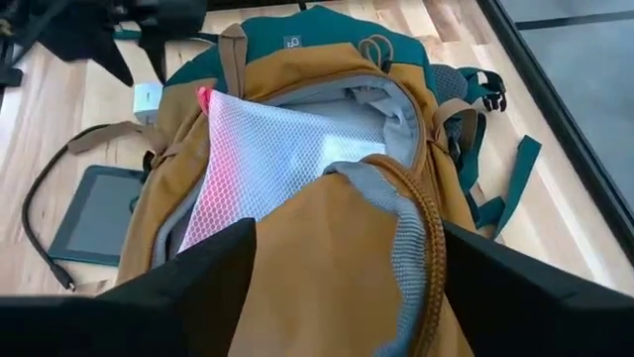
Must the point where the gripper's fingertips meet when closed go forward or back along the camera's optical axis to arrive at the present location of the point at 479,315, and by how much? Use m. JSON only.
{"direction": "back", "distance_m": 0.029}

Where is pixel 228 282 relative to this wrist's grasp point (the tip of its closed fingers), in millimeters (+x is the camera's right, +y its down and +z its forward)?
(-32, 7, -30)

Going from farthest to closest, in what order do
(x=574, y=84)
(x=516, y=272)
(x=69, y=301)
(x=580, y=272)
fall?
1. (x=574, y=84)
2. (x=580, y=272)
3. (x=516, y=272)
4. (x=69, y=301)

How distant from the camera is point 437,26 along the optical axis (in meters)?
0.52

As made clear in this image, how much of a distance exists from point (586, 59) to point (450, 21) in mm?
2173

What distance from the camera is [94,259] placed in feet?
1.12

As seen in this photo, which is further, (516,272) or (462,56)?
(462,56)

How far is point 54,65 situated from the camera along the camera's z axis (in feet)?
1.44

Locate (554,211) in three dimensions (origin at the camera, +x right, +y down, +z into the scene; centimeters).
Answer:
(29.9, 4.3, 40.2)

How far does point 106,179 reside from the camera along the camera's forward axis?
14.90 inches

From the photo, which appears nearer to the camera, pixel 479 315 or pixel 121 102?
pixel 479 315

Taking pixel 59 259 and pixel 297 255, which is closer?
pixel 297 255

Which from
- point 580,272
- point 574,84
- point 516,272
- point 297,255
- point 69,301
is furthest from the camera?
point 574,84

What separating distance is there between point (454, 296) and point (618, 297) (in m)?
0.04

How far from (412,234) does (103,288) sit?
1.171 ft

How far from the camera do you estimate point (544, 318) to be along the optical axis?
0.201ft

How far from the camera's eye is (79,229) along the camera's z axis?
13.91 inches

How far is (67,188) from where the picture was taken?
0.37 meters

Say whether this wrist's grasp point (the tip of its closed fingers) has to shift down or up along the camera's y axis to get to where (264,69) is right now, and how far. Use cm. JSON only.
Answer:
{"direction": "up", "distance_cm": 11.0}

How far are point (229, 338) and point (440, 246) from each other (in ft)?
0.21

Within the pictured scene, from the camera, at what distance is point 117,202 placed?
369 mm

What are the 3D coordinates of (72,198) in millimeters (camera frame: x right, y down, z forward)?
(-280, 24, 367)

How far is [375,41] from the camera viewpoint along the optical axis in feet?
1.00

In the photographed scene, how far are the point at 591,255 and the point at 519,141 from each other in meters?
0.16

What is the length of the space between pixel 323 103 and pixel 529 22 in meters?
2.53

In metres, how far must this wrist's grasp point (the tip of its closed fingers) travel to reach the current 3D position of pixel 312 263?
0.03

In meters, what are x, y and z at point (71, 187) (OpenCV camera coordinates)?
(-0.287, 0.012, 0.374)
